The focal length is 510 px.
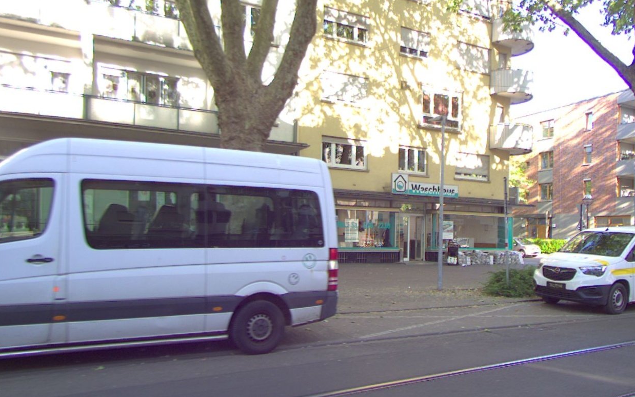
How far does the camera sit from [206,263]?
6314mm

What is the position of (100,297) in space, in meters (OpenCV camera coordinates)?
(-2.46, 1.09, 5.80)

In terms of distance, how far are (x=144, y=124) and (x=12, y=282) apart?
1271 cm

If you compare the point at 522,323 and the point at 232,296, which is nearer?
the point at 232,296

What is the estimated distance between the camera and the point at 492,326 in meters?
8.16

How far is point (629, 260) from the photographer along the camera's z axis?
1047 centimetres

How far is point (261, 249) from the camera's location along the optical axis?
660cm

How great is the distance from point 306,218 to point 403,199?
848 inches

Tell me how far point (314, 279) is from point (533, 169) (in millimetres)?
49291

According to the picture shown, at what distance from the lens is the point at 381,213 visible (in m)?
27.8

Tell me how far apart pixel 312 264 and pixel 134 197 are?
2.42 m

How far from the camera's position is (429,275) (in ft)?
53.0

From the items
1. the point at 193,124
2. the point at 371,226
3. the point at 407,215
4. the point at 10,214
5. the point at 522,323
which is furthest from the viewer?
the point at 371,226

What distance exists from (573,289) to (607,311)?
0.76 meters

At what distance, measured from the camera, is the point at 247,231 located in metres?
6.60

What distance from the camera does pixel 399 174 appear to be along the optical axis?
22978 millimetres

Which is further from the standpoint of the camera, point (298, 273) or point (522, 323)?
point (522, 323)

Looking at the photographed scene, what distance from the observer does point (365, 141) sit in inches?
919

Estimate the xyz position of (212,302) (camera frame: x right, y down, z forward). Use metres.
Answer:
(-1.31, 1.25, 6.32)

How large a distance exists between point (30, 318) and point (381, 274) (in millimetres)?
11669

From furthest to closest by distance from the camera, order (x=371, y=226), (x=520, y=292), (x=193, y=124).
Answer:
(x=371, y=226) → (x=193, y=124) → (x=520, y=292)

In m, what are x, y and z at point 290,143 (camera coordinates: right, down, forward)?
(-1.02, -2.06, 19.99)
